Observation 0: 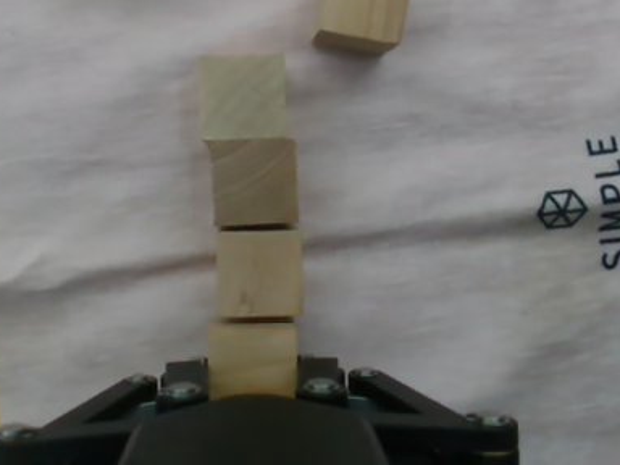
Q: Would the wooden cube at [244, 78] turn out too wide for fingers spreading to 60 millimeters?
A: No.
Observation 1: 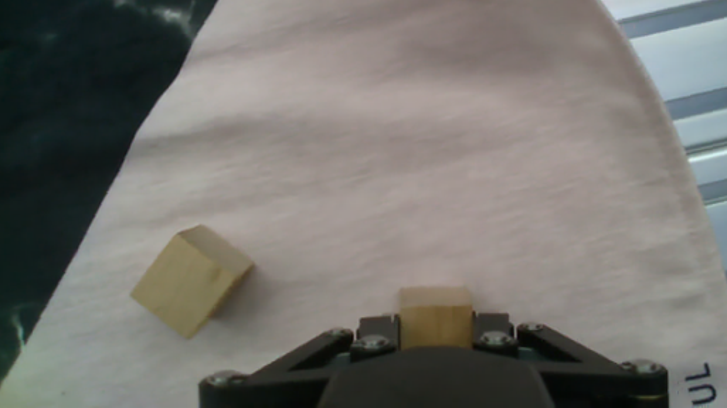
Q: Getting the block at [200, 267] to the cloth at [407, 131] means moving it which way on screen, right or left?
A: Right.
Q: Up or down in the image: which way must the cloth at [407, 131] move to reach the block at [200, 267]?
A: Down.
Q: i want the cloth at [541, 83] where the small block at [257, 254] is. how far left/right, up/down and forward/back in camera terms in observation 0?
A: Left: 109 millimeters, down: 63 millimeters and back: 28 millimeters.
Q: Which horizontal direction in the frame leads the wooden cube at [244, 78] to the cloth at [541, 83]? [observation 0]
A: Right.
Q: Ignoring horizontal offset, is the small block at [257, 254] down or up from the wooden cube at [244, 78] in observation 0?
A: Down.
